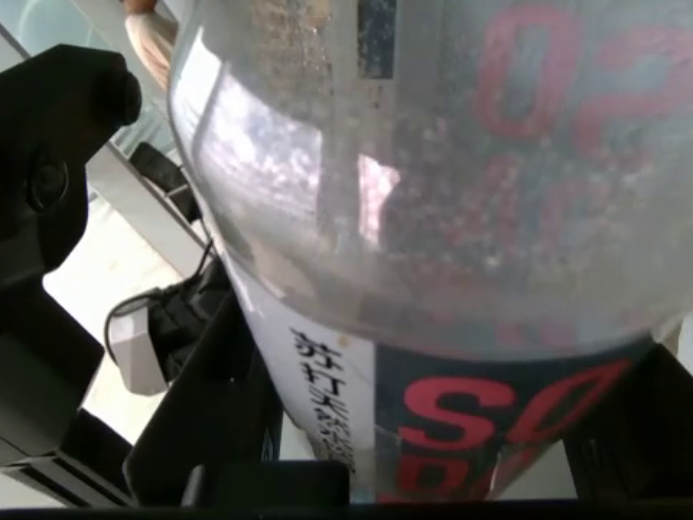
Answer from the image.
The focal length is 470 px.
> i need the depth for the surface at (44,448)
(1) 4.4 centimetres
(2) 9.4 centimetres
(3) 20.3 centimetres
(3)
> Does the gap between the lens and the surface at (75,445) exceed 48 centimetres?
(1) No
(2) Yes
(1)
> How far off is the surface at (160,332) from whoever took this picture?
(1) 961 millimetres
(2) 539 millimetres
(2)
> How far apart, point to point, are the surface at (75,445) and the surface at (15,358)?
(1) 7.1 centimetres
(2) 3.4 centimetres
(1)
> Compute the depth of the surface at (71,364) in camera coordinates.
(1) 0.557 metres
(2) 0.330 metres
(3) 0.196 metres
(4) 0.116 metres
(3)
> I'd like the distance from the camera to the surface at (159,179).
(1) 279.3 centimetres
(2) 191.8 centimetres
(2)
